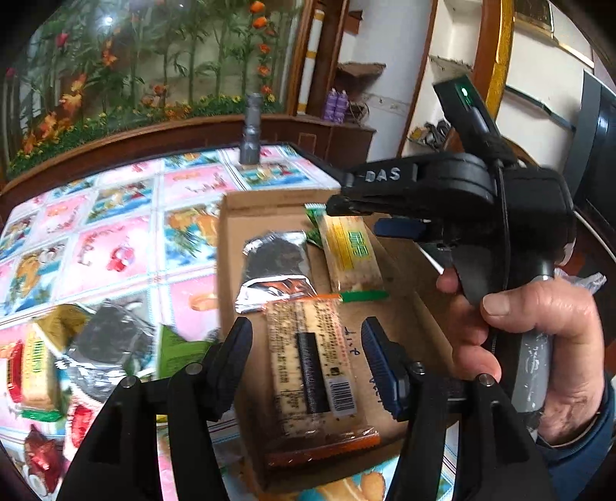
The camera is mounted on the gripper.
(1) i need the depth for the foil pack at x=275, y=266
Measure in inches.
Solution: about 8.2 in
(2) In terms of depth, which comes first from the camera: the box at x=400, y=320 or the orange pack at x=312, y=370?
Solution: the orange pack
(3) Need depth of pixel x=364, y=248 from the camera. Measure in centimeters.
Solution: about 23.6 cm
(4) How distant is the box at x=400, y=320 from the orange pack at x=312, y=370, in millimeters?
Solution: about 113 mm
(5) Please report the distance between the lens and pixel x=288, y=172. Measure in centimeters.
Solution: about 45.5 cm
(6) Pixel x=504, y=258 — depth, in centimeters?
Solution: about 8.8 cm
